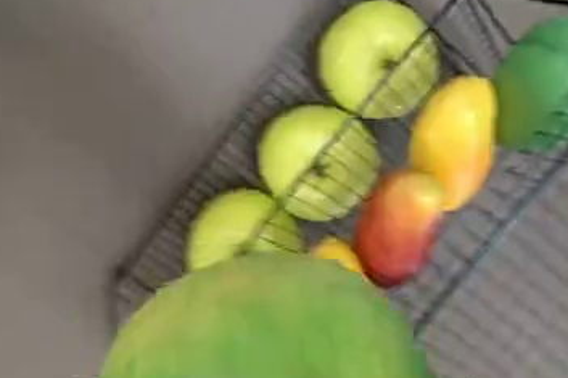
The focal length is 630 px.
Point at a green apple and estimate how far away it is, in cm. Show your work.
Position in the image: (319, 160)
Endpoints: (279, 197), (356, 120)
Apparent size = √((356 − 279)² + (197 − 120)²) = 109 px
Actual size ≈ 10.2 cm
Depth = focal length × actual size ÷ apparent size = 630 × 10.2 ÷ 109 = 59.0 cm
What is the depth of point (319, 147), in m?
0.569
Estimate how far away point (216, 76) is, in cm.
63.7
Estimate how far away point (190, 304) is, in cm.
12.6
